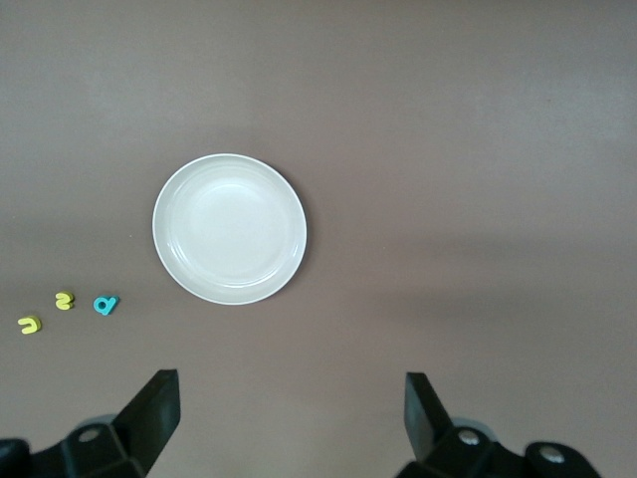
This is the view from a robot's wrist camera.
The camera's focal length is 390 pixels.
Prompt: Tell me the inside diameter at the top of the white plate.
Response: About 18.7 centimetres.

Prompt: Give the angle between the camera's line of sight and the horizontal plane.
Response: About 77 degrees.

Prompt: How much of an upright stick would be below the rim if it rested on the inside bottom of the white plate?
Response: About 1.9 centimetres.

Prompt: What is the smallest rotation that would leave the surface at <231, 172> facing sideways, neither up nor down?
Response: About 68 degrees.

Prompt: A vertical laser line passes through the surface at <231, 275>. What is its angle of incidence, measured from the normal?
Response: About 3 degrees.

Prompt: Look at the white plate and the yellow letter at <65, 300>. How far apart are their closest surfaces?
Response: About 14.9 centimetres.

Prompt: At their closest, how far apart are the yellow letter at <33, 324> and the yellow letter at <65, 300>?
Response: About 4.0 centimetres.

